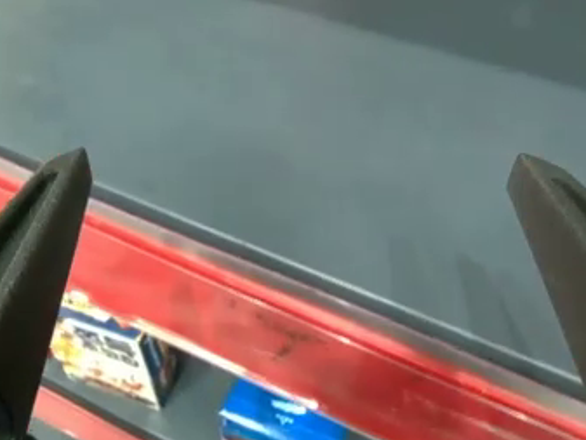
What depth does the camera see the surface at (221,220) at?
Close to 20.9 cm.
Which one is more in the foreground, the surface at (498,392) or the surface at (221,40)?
Should be the surface at (498,392).
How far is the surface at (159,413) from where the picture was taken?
Approximately 53.3 cm.
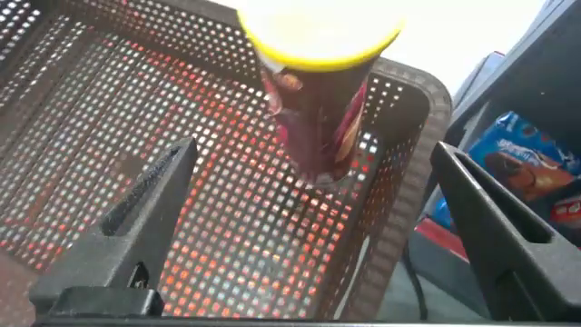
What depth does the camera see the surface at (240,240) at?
Close to 30.7 cm.
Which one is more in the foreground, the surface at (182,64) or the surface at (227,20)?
Should be the surface at (227,20).
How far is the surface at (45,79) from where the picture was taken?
Approximately 38.0 cm.
